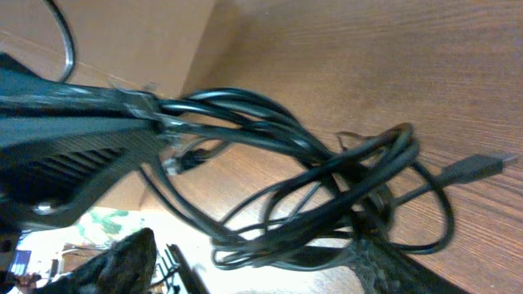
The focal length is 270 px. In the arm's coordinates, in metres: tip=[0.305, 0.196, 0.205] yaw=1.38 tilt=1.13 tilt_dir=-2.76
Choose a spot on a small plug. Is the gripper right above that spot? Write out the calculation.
Small plug: at (474, 167)
Where the gripper would land: (451, 259)
Error right in the image ≈ 0.036 m
Error up in the image ≈ 0.073 m
Image right, in the arm's axes = (cos(yaw), sin(yaw)) = (cos(1.38), sin(1.38)) = (0.190, 0.982)
Image up, in the arm's axes = (-sin(yaw), cos(yaw)) = (-0.982, 0.190)
Move = error right × image right + error up × image up = 0.036 × (0.190, 0.982) + 0.073 × (-0.982, 0.190) = (-0.065, 0.049) m
Goal = tip + move = (0.305, 0.196) + (-0.065, 0.049) = (0.240, 0.245) m
Length of the move = √((-0.065)² + 0.049²) = 0.081 m
Lined up (within 0.02 m)? 0.081 ≥ 0.02, so no
